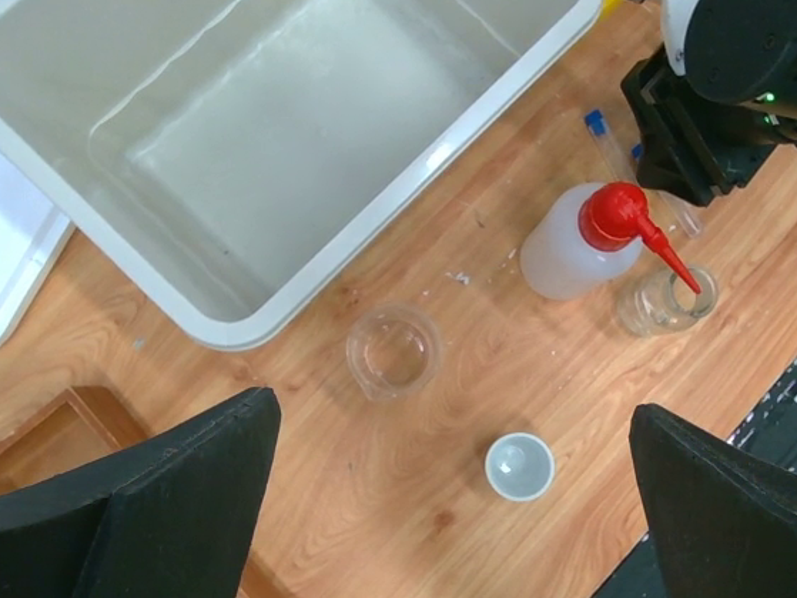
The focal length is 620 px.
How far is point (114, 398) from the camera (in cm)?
42.1
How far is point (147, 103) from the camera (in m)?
0.412
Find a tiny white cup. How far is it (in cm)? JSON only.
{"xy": [521, 465], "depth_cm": 41.9}
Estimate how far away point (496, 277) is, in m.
0.454
